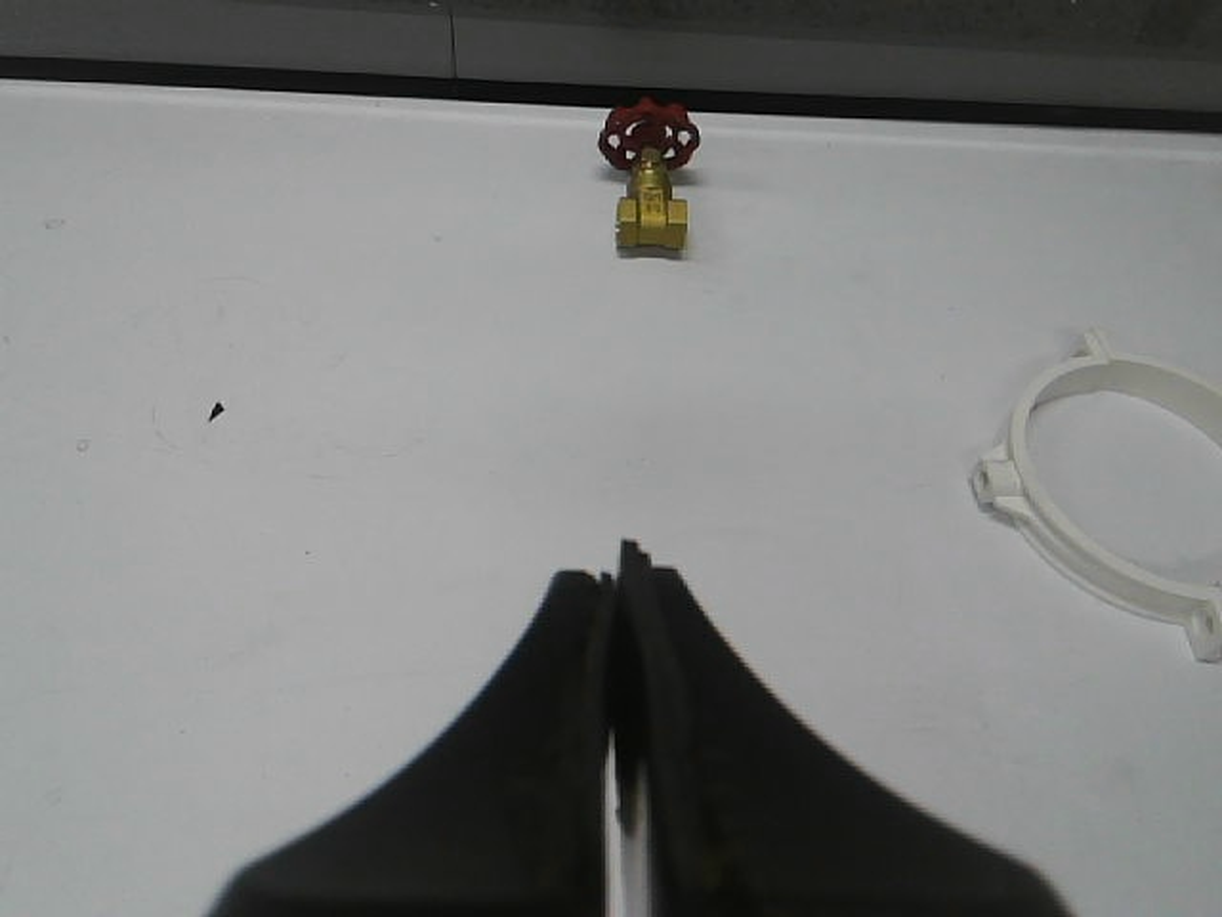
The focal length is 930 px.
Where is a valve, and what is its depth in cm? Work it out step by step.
Position in the image: (652, 138)
Edges: (644, 246), (649, 101)
Span in pixels = sqrt((649 - 644)^2 + (246 - 101)^2) = 145 px
Real span ≈ 7.2 cm
Distance = focal length * real span / span in pixels = 930 * 7.2 / 145 = 46.2 cm
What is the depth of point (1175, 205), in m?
0.528
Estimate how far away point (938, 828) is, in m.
0.065
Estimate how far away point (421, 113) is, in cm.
53.2
